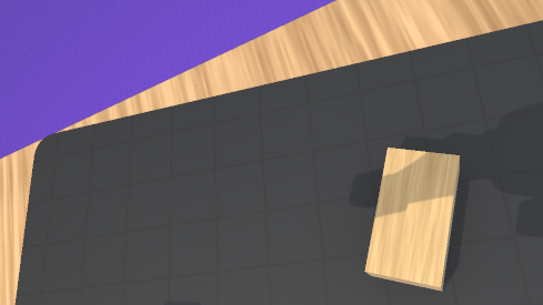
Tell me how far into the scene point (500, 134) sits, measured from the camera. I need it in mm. Somewhere near 220 mm.
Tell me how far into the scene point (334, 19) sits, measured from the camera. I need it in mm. Somewhere near 272 mm.
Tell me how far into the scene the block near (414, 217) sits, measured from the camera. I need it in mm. Somewhere near 204 mm.
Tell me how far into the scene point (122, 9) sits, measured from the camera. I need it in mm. Somewhere near 1218 mm.
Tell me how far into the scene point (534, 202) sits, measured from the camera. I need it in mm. Somewhere near 206 mm.
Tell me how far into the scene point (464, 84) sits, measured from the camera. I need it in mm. Somewhere near 233 mm.
